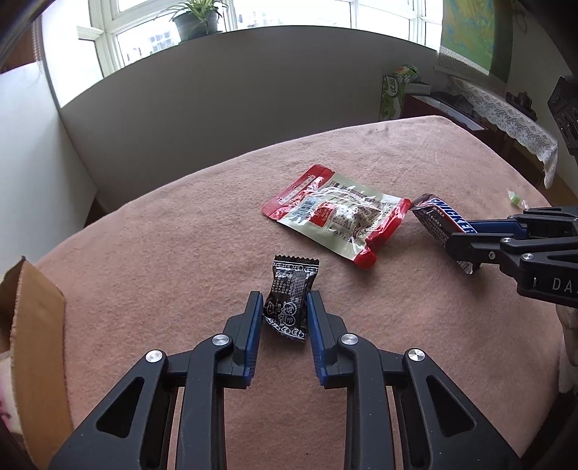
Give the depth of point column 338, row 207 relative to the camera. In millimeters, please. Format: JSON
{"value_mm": 158}
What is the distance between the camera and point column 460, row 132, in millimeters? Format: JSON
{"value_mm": 277}
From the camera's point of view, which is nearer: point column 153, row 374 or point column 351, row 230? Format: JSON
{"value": "point column 153, row 374"}
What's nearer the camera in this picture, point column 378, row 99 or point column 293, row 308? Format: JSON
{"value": "point column 293, row 308"}
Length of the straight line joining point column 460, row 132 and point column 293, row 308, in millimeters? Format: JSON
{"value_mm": 428}
